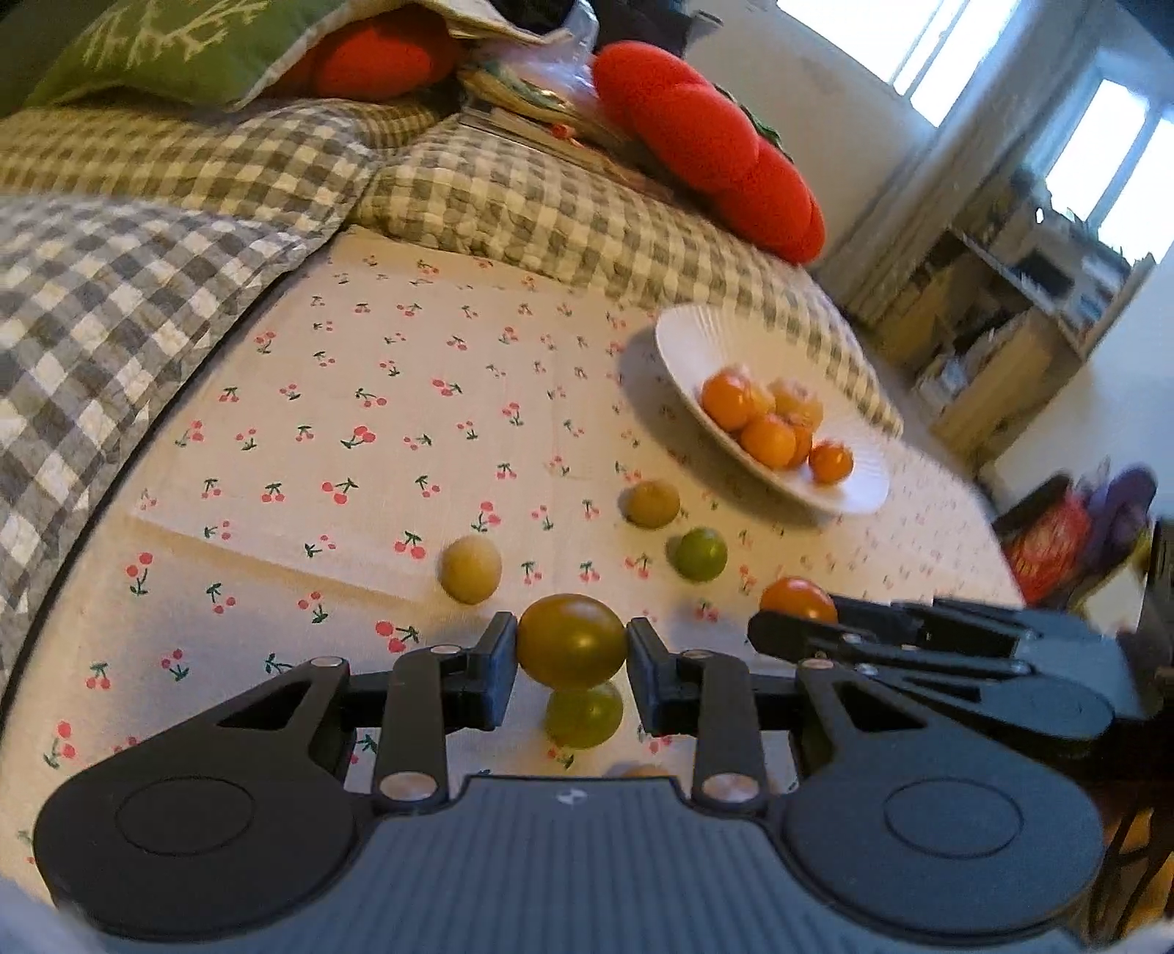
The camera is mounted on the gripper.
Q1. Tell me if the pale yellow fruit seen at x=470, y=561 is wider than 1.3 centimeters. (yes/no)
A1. yes

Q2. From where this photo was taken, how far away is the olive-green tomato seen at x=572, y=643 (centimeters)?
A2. 14.4 centimeters

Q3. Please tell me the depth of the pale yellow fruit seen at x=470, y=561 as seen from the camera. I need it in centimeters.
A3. 21.9 centimeters

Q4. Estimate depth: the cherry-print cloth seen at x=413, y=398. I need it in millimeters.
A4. 291 millimeters

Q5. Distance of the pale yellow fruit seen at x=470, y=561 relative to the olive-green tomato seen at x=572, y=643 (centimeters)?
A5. 8.7 centimeters

